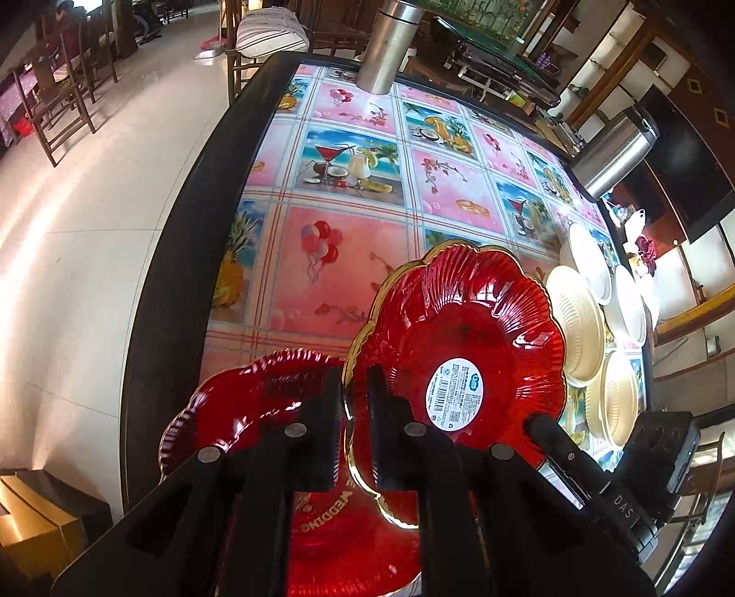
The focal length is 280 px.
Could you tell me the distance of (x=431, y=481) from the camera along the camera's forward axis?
6.0 centimetres

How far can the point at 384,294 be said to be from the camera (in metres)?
0.135

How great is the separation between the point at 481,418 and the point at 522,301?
8.2 cm

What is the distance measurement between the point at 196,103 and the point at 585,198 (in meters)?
2.190

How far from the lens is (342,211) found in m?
0.286

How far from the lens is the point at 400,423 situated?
3.55 inches

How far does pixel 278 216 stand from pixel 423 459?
0.253m

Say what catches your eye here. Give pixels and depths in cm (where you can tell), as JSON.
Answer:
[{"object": "patterned tablecloth", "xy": [348, 183], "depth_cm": 30.2}, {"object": "dark-edged table", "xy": [183, 229], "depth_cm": 23.7}, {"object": "red glass flower-shaped plate", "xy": [459, 340]}]

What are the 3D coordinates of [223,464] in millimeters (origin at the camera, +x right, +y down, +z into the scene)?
(-37, 47, 65)

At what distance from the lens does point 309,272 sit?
25.3 centimetres

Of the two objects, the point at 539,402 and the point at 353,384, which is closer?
the point at 353,384

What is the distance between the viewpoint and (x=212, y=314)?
218 millimetres

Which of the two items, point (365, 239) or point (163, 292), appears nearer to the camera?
point (163, 292)

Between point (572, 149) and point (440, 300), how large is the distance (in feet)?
9.723

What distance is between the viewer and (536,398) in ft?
0.518

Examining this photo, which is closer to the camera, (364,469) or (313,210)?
(364,469)

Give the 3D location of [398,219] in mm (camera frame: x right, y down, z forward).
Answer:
(50, -90, 300)

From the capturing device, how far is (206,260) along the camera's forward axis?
233mm
